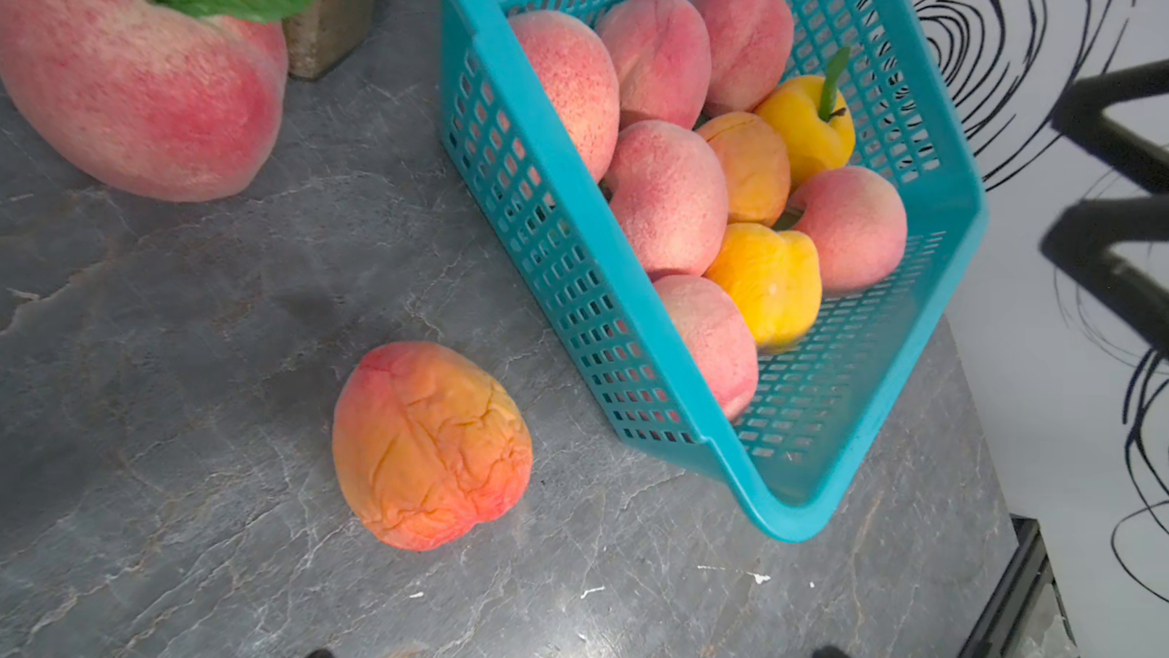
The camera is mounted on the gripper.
the orange peach at 430,444 measured width: 6 centimetres
3D dist the table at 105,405 to the orange peach at 430,444: 11 centimetres
farther from lens, the pink peach at 128,89 or the basket: The basket
the table camera depth: 17 centimetres
